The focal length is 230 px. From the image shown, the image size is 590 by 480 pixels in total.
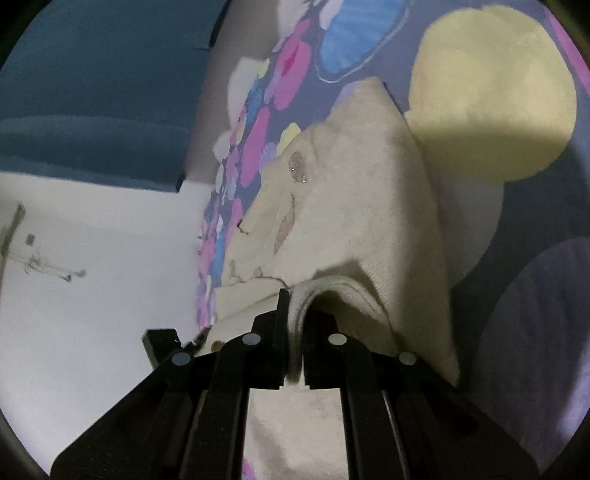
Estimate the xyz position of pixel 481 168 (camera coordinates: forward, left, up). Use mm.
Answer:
(63, -73, 28)

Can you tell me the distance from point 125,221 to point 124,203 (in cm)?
18.6

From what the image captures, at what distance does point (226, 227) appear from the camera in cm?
52.1

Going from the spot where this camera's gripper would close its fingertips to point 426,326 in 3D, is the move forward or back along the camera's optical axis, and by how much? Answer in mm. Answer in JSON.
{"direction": "back", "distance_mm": 51}

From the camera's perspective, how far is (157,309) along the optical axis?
107.3 centimetres

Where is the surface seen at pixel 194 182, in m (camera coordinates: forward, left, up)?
(0.876, 0.416, 0.241)

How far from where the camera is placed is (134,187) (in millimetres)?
631

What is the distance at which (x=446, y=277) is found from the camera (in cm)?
7.6

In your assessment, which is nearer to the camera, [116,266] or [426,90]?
[426,90]

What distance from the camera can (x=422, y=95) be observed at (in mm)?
88

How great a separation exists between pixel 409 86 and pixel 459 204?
0.252 ft

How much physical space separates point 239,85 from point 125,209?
0.894m

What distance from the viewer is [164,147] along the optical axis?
22.46 inches

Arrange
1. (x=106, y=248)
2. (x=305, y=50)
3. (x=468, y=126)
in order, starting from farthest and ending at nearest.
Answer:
(x=106, y=248)
(x=305, y=50)
(x=468, y=126)

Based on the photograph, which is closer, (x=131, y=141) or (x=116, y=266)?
(x=131, y=141)

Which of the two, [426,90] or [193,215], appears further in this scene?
[193,215]

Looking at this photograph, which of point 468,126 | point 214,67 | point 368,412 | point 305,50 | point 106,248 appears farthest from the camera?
point 106,248

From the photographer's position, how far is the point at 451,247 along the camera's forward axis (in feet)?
0.247

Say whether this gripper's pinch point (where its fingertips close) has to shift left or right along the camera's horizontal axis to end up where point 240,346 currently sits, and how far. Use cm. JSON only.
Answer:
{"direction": "left", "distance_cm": 2.0}

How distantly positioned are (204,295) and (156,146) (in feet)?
1.789

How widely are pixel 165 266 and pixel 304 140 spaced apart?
128.0 centimetres

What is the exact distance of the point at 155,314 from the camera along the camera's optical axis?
1.056m

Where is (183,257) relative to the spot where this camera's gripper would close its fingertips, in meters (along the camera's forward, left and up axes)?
(1.130, 0.665, -0.072)

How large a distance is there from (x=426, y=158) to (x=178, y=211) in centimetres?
115.0

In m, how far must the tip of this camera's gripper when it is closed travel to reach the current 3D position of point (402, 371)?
0.078

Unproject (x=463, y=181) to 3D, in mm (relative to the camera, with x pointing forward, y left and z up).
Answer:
(71, -69, 23)

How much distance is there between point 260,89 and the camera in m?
0.439
